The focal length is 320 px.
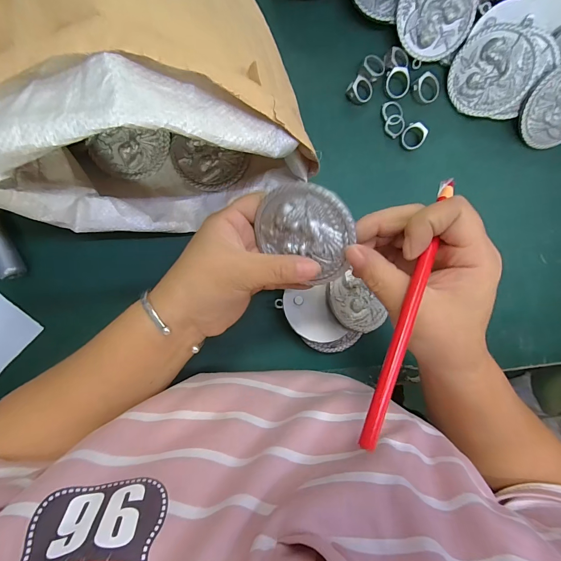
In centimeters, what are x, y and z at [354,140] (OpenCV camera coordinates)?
(7.4, -14.1, 33.6)

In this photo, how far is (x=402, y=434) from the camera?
8.23 inches

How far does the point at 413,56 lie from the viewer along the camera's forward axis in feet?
1.117

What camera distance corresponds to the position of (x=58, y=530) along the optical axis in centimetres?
13.4

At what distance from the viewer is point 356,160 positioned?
33.7cm

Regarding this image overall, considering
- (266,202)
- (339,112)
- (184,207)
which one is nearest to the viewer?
(266,202)

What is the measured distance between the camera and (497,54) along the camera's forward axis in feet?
1.060

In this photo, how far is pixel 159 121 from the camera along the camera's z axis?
0.540 ft

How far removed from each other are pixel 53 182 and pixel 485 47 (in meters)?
0.403

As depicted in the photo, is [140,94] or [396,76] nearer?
[140,94]

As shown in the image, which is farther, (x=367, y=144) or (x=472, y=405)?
(x=367, y=144)

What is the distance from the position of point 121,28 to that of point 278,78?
0.123 meters

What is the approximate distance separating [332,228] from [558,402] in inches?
52.96

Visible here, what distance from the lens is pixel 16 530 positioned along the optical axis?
0.128 m

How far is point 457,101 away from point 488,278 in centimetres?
25.1

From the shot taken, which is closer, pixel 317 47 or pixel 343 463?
pixel 343 463

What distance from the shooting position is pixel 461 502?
0.171 meters

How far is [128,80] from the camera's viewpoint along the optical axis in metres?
0.161

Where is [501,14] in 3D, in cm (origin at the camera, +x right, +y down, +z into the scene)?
(20.6, -24.8, 32.1)

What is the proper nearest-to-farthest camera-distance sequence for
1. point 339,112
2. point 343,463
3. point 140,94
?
point 140,94, point 343,463, point 339,112

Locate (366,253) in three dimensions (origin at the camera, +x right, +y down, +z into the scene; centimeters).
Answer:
(5.3, -1.6, 20.4)

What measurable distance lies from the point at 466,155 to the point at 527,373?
1078mm

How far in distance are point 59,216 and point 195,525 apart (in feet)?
0.749
